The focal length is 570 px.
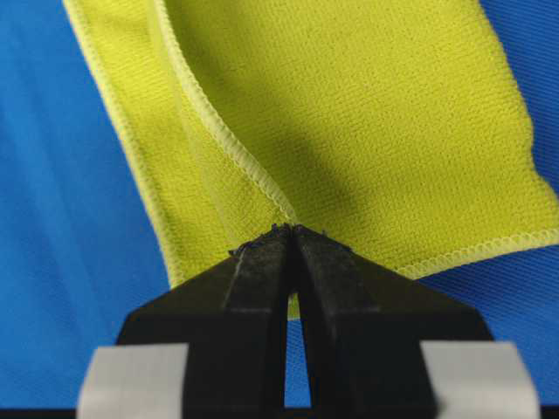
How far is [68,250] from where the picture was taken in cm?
22.5

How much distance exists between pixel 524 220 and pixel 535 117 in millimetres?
38

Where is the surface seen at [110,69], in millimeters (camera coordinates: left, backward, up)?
(64, -219, 57)

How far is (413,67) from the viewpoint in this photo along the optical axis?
195 millimetres

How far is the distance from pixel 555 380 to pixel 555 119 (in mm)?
88

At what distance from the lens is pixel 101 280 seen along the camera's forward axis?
22.2 cm

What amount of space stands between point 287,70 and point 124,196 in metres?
0.080

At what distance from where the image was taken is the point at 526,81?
0.195 m

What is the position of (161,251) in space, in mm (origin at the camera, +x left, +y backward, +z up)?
(44, -218, -13)

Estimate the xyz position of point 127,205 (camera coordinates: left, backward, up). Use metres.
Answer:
(0.058, -0.221, 0.005)

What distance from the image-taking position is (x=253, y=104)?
7.89 inches

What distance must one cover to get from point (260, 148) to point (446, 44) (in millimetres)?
72

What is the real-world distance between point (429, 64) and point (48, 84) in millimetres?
149

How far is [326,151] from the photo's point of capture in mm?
197

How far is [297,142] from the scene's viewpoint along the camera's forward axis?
7.80 inches

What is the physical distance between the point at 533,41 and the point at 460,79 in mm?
30

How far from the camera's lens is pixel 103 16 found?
220 millimetres

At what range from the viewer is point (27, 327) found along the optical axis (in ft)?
0.745
